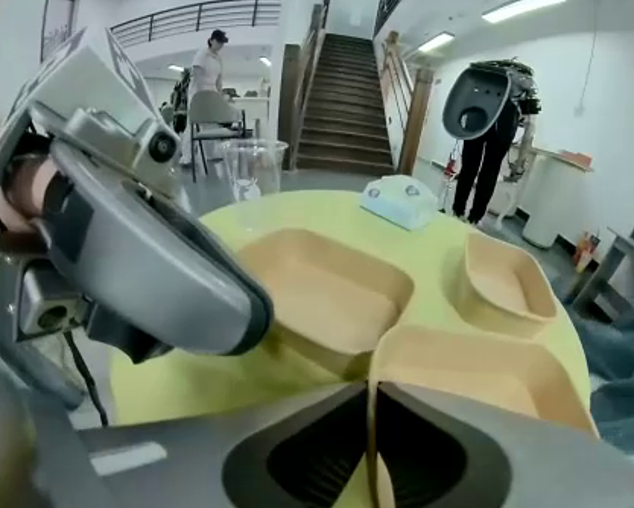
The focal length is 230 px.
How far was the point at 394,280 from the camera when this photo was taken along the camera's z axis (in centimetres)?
22.0

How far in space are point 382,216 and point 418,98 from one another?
2.42m

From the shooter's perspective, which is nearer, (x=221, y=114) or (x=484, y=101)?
(x=484, y=101)

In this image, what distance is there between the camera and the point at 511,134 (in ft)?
3.18

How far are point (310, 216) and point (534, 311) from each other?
377 millimetres

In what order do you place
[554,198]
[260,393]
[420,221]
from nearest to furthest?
[260,393] → [420,221] → [554,198]

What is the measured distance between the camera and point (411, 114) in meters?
2.14

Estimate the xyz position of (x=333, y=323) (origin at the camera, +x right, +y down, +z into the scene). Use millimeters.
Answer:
(14, 65, 210)

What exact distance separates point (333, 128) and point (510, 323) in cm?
323.3

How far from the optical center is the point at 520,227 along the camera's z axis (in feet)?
5.33

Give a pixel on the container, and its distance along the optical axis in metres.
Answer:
(500, 373), 0.119 metres

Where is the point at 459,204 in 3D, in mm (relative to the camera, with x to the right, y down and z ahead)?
(1019, -382, 1444)

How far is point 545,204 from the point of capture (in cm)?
121.3

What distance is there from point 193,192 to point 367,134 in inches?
86.33

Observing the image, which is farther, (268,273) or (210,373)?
(268,273)

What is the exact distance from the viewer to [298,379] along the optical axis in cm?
16.9

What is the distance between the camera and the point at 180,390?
16.4 centimetres

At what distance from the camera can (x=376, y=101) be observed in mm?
3228
